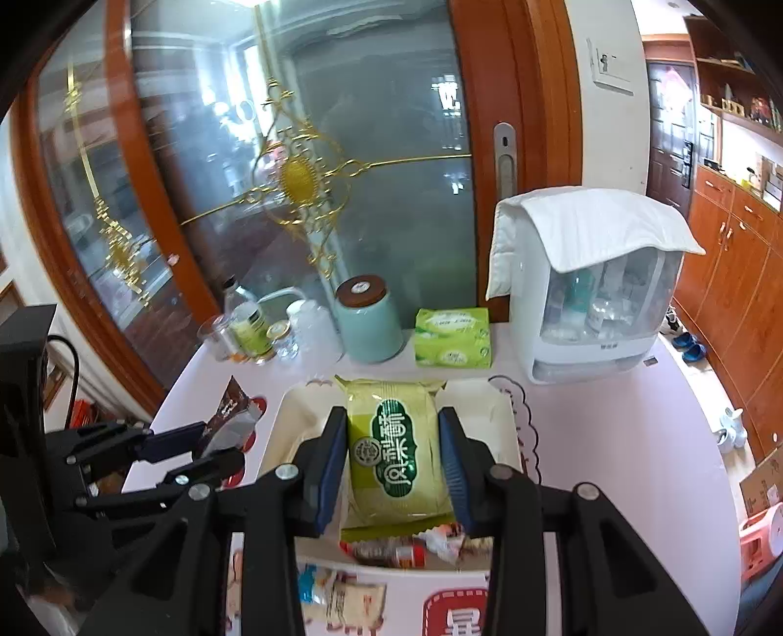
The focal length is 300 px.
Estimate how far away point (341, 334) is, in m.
0.547
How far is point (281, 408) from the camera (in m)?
0.390
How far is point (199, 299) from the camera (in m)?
0.596
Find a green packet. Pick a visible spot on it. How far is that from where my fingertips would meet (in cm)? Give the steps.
Where the fingertips would meet: at (394, 419), depth ≈ 12.9 cm
Green packet: at (447, 336), depth ≈ 47.6 cm
Forward = object depth - fingertip depth = 47.6 - 12.9 = 34.7 cm
Right of the fingertips ≈ 8.7 cm
Down from the fingertips ≈ -3.7 cm
Straight-line distance = √(forward² + right² + down²) = √(34.7² + 8.7² + (-3.7)²) = 36.0 cm
